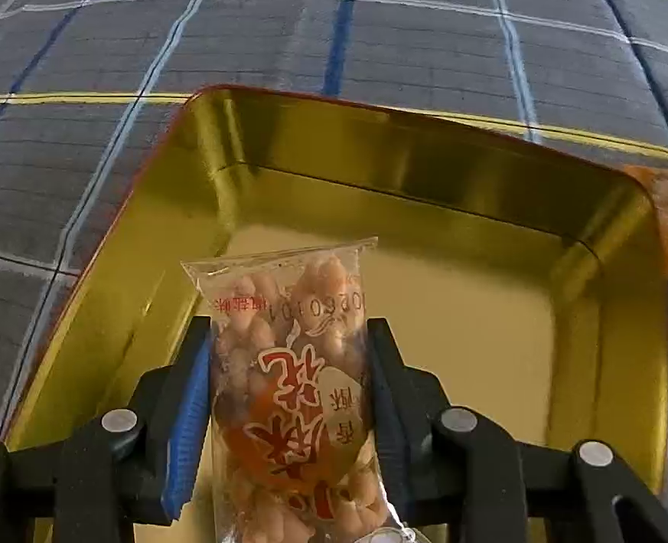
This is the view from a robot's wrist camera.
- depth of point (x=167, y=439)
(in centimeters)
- 7.4 centimeters
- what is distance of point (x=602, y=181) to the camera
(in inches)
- 6.0 inches
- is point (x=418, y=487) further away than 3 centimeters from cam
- Yep
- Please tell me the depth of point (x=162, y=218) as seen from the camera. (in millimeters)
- 164 millimeters
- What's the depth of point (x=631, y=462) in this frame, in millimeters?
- 114 millimeters
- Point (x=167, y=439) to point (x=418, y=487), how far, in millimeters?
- 43 millimeters
